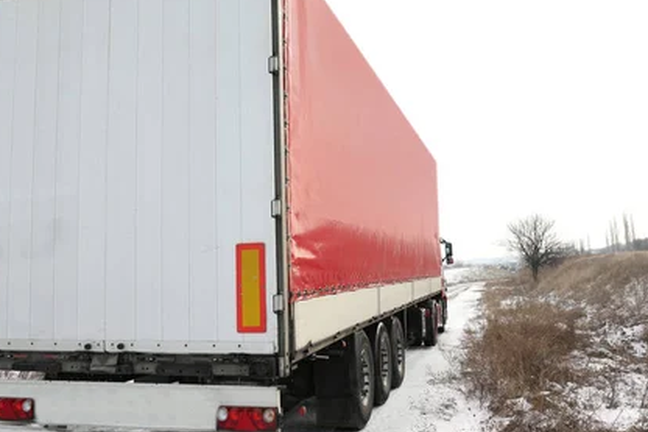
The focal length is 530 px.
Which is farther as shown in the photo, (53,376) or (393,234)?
(393,234)

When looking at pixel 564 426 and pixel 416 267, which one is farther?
pixel 416 267

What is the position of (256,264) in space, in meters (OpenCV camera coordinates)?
(-0.49, 0.35, 3.84)

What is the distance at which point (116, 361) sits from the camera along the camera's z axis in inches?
160

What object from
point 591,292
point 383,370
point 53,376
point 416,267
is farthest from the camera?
point 591,292

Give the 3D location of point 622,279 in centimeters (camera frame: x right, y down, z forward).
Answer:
(1091, 233, 1964)

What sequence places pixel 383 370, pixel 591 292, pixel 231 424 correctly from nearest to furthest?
pixel 231 424 < pixel 383 370 < pixel 591 292

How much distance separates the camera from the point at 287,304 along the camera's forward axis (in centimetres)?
380

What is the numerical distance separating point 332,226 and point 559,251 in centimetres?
4224

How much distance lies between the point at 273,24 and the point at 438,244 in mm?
10506

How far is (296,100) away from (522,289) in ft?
115

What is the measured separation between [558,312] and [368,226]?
38.5ft

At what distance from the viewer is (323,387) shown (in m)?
5.60

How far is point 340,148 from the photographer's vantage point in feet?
18.1

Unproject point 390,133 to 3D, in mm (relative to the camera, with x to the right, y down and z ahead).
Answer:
(1026, -1278, 8261)

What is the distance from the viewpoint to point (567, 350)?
9.90 m

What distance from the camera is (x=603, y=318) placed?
1459 centimetres

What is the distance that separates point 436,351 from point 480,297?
23287mm

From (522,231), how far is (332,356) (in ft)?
130

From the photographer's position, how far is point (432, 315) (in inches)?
521

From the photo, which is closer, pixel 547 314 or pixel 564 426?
pixel 564 426

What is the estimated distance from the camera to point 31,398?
13.8ft

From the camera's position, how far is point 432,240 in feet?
41.3
